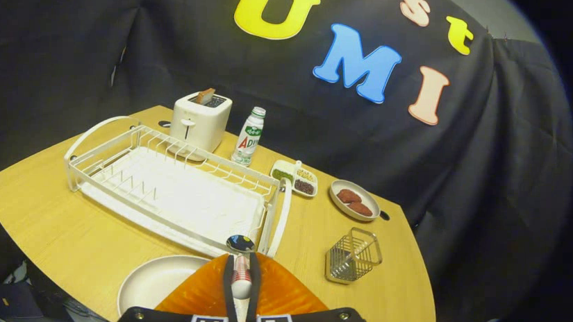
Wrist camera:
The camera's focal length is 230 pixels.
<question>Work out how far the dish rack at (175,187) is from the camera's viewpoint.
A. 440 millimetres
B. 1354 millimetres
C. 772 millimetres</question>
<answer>A.</answer>
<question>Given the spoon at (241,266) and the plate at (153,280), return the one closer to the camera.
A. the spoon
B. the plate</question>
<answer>A.</answer>
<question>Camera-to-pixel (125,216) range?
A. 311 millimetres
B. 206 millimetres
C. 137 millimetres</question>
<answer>A.</answer>
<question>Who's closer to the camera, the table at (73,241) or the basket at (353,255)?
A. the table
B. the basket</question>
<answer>A.</answer>
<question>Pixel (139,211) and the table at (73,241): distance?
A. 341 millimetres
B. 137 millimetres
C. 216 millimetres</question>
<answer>B.</answer>
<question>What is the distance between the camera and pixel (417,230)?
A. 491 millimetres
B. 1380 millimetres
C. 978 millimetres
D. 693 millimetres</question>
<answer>C.</answer>
